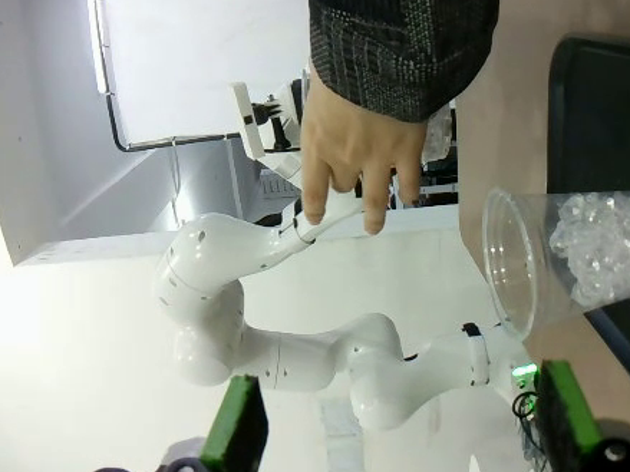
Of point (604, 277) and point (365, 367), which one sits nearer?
point (604, 277)

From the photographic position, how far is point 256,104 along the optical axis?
49.0cm

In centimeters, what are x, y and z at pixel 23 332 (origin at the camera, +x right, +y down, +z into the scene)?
(-141.5, 46.6, 217.4)

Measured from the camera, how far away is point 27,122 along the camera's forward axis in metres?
2.469

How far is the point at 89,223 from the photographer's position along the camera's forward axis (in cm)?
307.0

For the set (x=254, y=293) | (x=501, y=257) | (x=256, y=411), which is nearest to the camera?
(x=256, y=411)

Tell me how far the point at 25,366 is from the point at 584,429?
2.712 metres

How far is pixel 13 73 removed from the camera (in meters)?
2.319

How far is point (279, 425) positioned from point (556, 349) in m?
2.006

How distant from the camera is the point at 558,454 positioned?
3.99 inches

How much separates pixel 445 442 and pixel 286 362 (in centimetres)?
187.6

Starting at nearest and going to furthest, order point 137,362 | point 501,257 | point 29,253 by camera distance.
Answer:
point 501,257
point 137,362
point 29,253

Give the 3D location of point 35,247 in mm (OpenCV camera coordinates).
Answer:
(-1523, 70, 2498)

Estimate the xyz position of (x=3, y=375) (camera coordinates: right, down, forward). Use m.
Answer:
(-1.645, 0.729, 2.276)

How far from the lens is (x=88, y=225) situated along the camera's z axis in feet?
10.064

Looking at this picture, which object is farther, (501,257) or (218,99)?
(218,99)

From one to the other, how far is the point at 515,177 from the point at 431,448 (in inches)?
84.62

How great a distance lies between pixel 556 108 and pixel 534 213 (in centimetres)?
28.8

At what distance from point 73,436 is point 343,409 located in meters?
1.464

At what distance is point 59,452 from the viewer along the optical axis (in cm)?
246.0

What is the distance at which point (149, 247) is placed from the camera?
6.845 feet

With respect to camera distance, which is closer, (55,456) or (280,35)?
(280,35)

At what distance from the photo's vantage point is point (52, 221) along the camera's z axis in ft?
8.780
